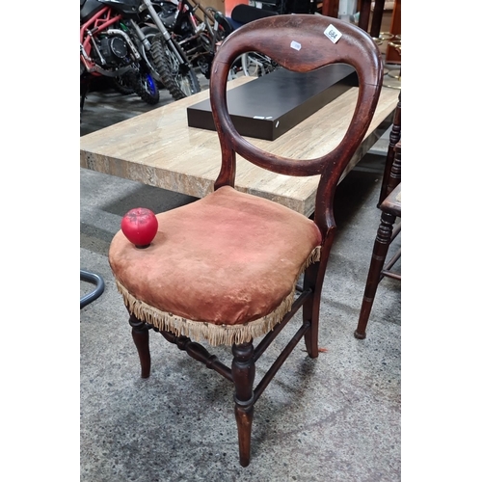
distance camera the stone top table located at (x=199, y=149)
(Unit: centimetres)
approx. 200.6 cm
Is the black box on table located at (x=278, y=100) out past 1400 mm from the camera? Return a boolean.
true
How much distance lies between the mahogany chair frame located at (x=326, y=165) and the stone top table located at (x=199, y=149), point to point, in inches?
approx. 28.7 in
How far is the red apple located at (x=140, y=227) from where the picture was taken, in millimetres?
approx. 1219 mm
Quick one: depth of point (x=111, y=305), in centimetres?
approx. 187.5 cm
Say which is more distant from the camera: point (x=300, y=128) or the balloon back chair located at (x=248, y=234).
point (x=300, y=128)
